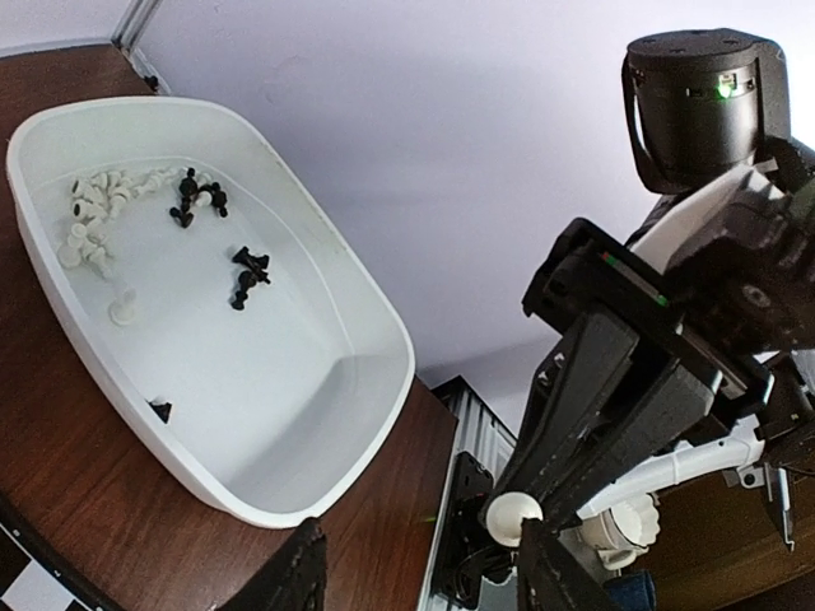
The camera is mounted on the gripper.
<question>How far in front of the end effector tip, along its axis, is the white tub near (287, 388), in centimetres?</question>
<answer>about 25.2 cm</answer>
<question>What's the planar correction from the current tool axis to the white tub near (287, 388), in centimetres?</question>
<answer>12.4 cm left; 12.8 cm down</answer>
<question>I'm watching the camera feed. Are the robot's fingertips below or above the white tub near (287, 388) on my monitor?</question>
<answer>below</answer>
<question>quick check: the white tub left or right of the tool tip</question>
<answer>left</answer>
